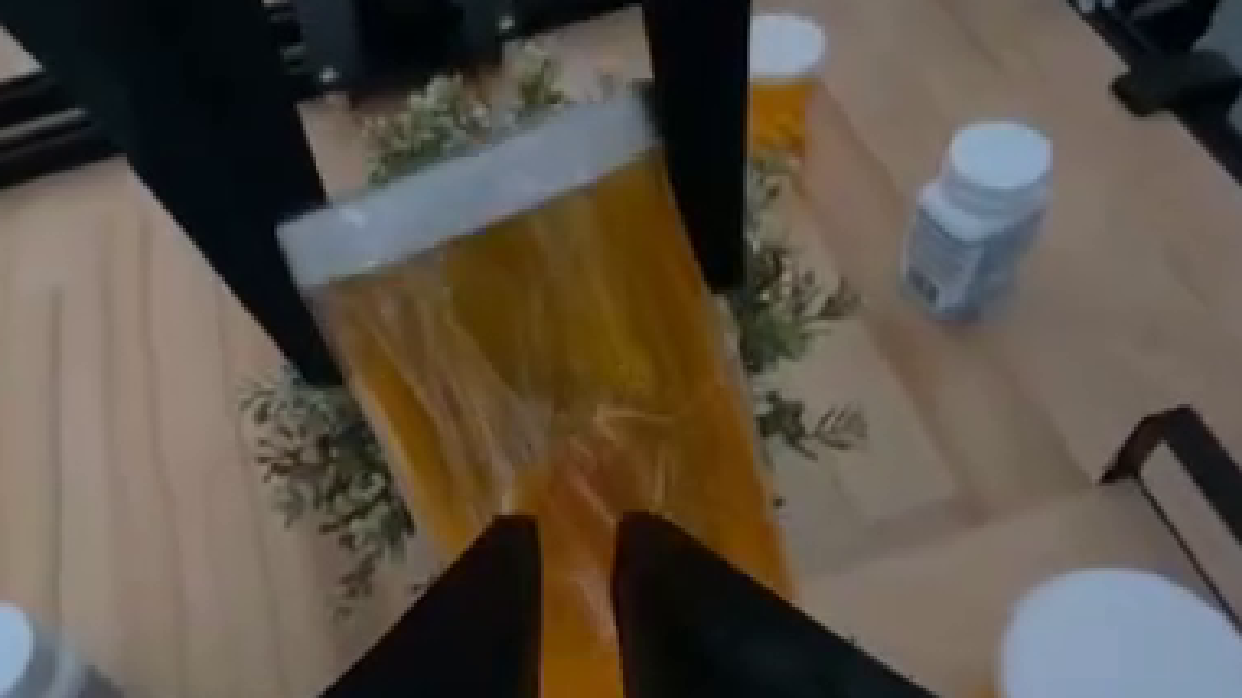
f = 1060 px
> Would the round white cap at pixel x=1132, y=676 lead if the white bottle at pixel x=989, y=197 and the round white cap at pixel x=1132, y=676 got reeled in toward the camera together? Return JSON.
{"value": "yes"}
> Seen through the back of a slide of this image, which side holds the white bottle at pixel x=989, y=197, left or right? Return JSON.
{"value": "left"}
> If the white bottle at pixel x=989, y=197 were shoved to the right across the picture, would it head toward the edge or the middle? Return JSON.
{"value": "the edge"}
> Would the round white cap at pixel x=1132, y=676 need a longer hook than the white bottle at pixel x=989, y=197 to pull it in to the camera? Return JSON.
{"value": "no"}
